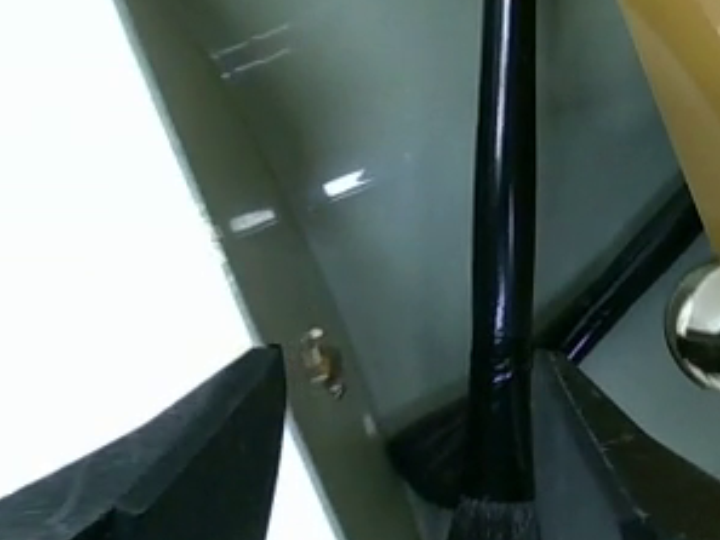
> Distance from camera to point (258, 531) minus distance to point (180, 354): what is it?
-0.152 m
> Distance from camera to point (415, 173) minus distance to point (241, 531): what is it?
0.146 m
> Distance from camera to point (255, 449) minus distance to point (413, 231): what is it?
-0.141 m
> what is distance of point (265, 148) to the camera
0.269 m
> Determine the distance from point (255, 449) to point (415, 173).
0.151 m
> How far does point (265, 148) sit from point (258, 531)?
0.152 m
